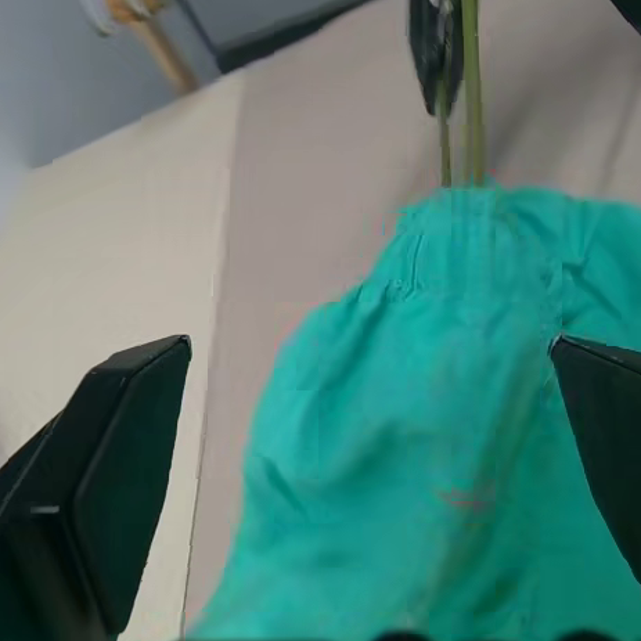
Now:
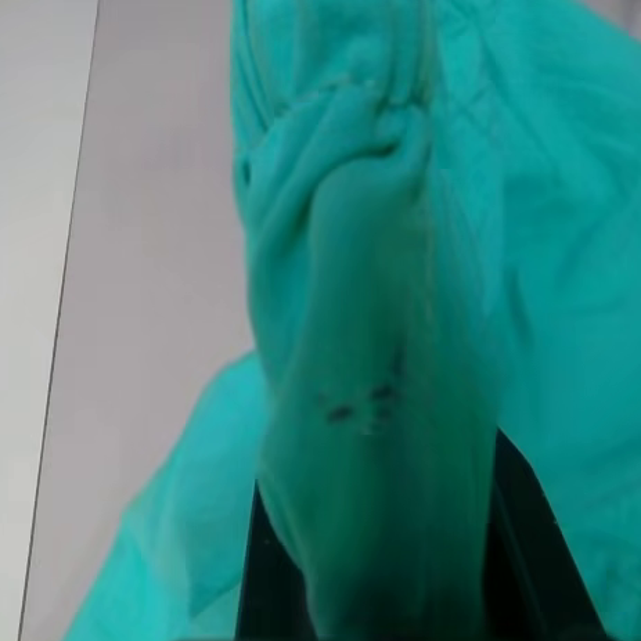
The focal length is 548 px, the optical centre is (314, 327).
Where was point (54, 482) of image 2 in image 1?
[202, 544]
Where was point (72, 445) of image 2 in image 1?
[216, 513]
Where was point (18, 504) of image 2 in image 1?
[174, 561]
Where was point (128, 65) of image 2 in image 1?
[256, 189]
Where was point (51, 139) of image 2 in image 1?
[196, 253]
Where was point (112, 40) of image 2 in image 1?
[243, 167]
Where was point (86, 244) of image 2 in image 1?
[225, 343]
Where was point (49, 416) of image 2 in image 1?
[197, 488]
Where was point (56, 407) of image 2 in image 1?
[203, 481]
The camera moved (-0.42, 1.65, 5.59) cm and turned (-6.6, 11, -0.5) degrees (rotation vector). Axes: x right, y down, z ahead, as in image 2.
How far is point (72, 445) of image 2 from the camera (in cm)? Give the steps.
Match in image 1: (216, 513)
Lens distortion: small
With the camera's turn undone = (216, 513) rotated by (6.6, -11, 0.5) degrees = (106, 452)
Disparity in x = 106 - 72 = 34 px
Pixels from centre = 106 - 314 = -208 px
Depth = (focal length * move right - pixels from centre * move ahead) / disparity = (548 * (-0.42) - (-208) * 5.59) / 34 = (-230.16 - (-1162.72)) / 34 = 932.56 / 34 = 27.4 cm
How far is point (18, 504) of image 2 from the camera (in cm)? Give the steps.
Match in image 1: (174, 561)
Lens distortion: small
With the camera's turn undone = (174, 561) rotated by (6.6, -11, 0.5) degrees = (62, 501)
Disparity in x = 62 - 18 = 44 px
Pixels from centre = 62 - 314 = -252 px
Depth = (focal length * move right - pixels from centre * move ahead) / disparity = (548 * (-0.42) - (-252) * 5.59) / 44 = (-230.16 - (-1408.68)) / 44 = 1178.52 / 44 = 26.8 cm
